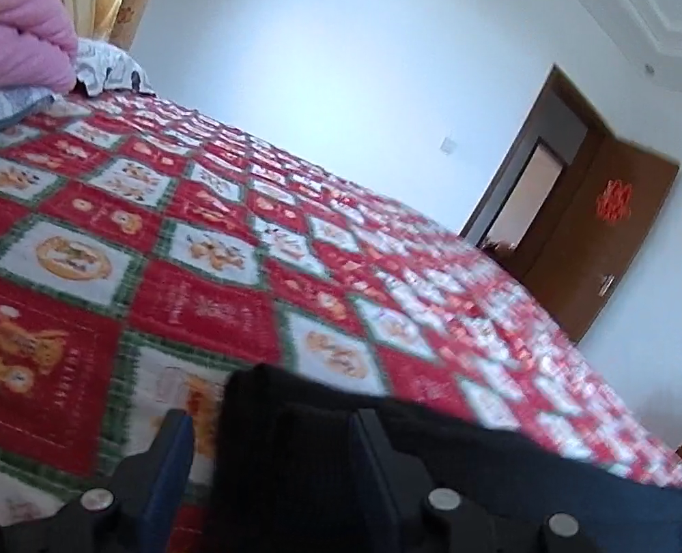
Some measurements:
What's the depth to pixel 136,344 in cm? No need to be exact. Just the number.
Answer: 19
Estimate, in the real 3D scene, the distance from the red patterned bedspread at 21,340 to pixel 31,33. I need it in cm. No need to be exact. Just the number.
Answer: 43
How far into the scene is the red patterned bedspread at 21,340, counting from the camera in cm? No need to be exact. Just the number.
Answer: 15
How far into the scene is pixel 569,186, counting from the camera in cm? No need to be exact. Just the number.
Answer: 304
Tell me how far into the scene pixel 217,426 sits, measured from the camera. I need it in cm. No need to be exact. Just the number.
Answer: 18
From this vantage point, how far off is pixel 277,504 in cm? No need to be exact. Just the number.
Answer: 15
